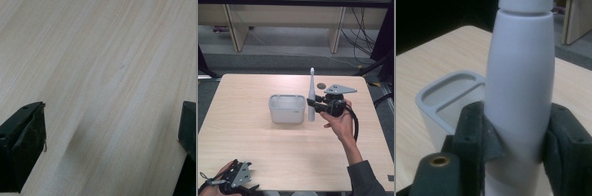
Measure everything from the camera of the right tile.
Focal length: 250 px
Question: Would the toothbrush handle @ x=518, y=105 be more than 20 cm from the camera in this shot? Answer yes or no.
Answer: no

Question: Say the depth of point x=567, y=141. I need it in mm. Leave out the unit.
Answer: 75

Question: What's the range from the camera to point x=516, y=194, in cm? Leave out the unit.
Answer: 10.1

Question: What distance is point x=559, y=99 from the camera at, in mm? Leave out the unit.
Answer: 404

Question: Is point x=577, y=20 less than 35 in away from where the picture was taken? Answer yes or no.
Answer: no

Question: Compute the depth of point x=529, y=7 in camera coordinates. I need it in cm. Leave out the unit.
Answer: 7.3

